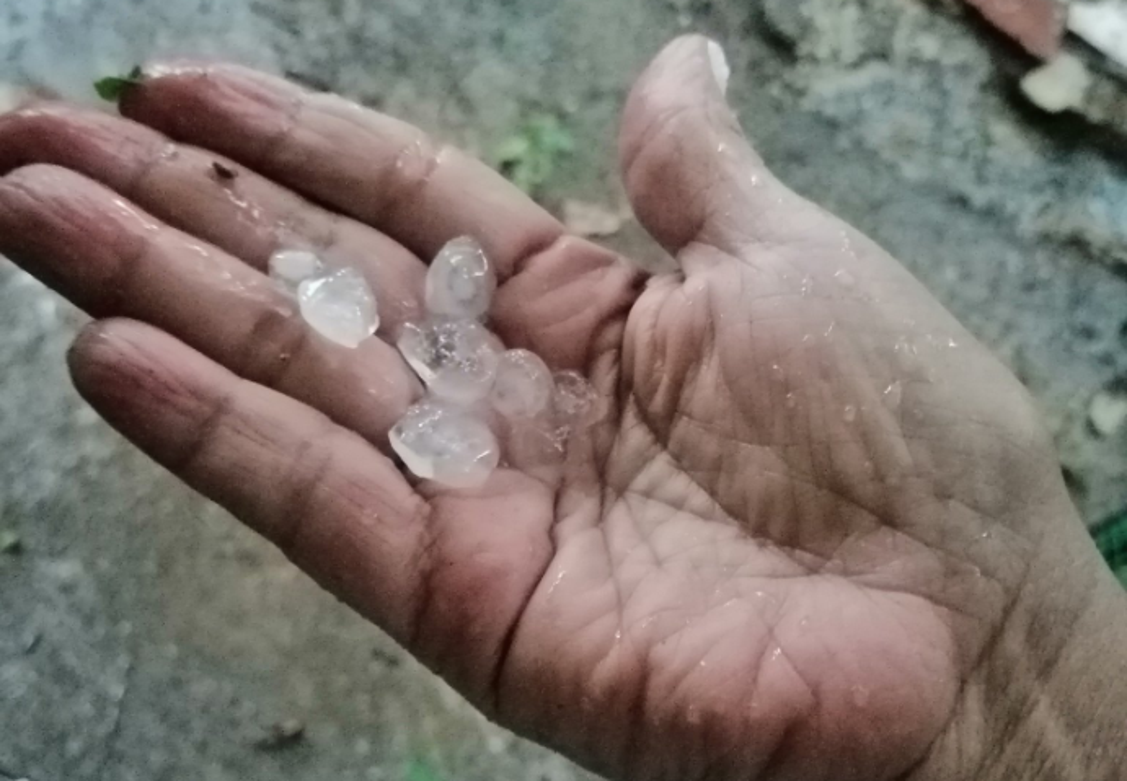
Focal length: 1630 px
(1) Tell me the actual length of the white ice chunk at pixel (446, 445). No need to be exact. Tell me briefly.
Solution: Maybe 16 mm.
